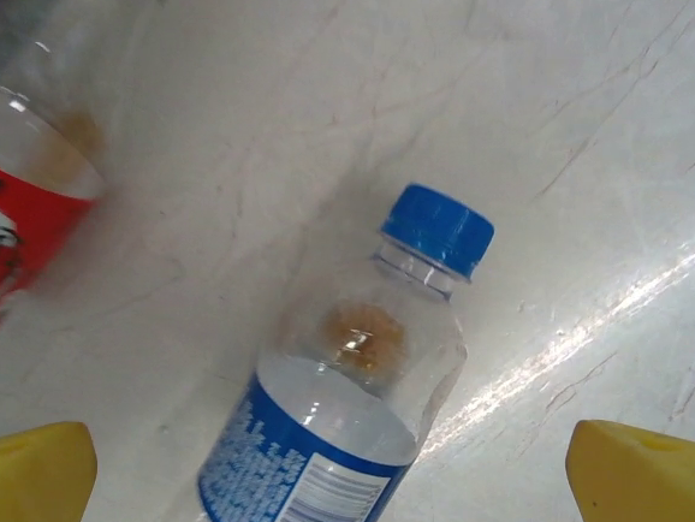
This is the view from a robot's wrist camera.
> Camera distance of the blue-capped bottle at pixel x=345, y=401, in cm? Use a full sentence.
The estimated depth of the blue-capped bottle at pixel x=345, y=401 from the camera is 12.9 cm.
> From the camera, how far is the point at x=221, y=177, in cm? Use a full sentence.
The point at x=221, y=177 sits 17.7 cm from the camera.
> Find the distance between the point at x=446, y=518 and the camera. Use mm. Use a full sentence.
Relative to the camera, the point at x=446, y=518 sits at a depth of 180 mm.
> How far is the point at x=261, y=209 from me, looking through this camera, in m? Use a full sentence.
The camera sees the point at x=261, y=209 at a depth of 0.177 m.
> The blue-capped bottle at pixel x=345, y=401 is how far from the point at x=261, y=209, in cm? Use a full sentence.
The segment joining the point at x=261, y=209 and the blue-capped bottle at pixel x=345, y=401 has a length of 8.1 cm.
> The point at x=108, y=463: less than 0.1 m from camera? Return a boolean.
False
